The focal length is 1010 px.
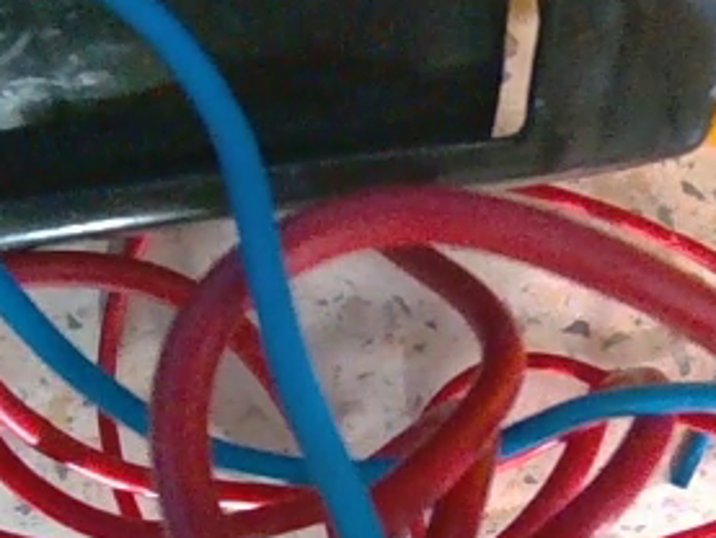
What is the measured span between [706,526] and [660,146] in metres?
0.05

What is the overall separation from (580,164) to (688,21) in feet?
0.04

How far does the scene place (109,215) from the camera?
0.07 m

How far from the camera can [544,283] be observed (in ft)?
0.35

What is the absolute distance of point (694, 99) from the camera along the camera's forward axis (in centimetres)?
6.9

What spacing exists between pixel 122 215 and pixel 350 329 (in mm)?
39

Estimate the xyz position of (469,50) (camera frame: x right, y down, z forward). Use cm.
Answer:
(0.7, -1.4, 6.6)

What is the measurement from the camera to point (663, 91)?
0.07 metres

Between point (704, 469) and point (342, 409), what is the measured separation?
0.131 feet

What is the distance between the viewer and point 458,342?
0.345ft

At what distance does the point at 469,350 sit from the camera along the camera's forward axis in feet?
0.34

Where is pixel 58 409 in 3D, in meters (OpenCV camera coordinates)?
(-0.030, 0.014, 0.101)

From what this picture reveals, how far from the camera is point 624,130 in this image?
0.07 metres

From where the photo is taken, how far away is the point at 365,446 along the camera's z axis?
0.10 meters

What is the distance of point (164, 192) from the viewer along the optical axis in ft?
0.23

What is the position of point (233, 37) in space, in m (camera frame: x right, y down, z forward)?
(-0.008, -0.014, 0.063)
